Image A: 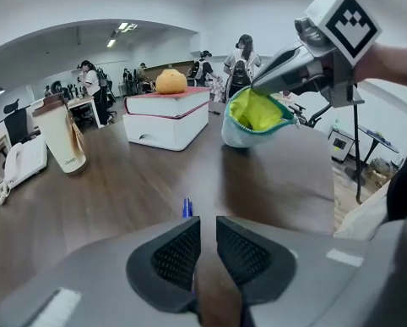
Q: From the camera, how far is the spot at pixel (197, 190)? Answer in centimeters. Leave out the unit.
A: 22.7
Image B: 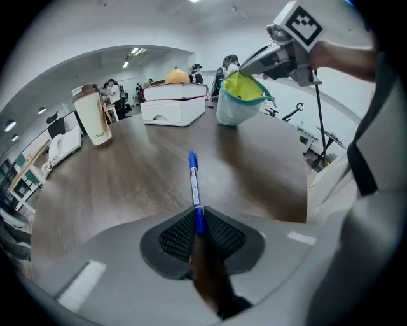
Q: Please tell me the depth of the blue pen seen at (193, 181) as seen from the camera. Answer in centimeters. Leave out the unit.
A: 13.5
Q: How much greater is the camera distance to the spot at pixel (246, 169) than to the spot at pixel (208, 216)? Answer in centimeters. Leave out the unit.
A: 6.7
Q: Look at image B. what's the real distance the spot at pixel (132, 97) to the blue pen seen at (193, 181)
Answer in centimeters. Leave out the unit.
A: 678.3
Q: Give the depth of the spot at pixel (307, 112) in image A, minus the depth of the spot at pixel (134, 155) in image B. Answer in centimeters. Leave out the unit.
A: 184.9
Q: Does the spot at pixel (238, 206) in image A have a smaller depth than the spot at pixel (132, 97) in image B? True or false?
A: True
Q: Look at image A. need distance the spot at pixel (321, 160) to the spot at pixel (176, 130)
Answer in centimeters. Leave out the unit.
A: 43.0
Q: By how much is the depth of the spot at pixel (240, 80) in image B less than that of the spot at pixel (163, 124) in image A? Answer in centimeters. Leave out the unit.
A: 12.0
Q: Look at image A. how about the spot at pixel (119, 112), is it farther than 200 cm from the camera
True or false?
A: True
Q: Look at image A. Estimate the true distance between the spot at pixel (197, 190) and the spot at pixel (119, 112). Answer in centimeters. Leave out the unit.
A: 443.2
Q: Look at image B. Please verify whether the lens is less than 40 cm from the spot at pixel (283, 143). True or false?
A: True
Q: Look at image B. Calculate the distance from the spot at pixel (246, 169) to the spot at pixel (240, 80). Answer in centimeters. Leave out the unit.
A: 20.3
